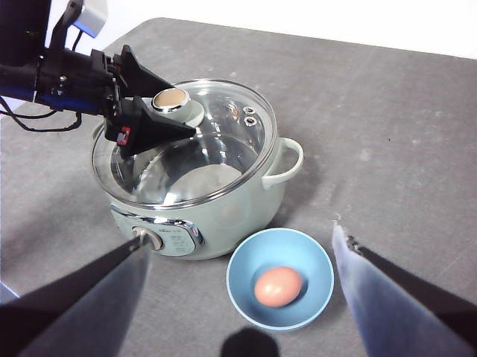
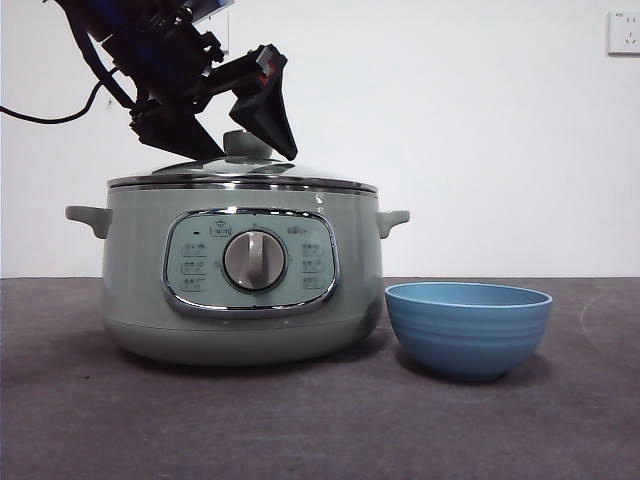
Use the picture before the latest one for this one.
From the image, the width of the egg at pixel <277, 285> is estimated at 2 inches.
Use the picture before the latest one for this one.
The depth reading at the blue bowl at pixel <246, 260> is 16 inches.
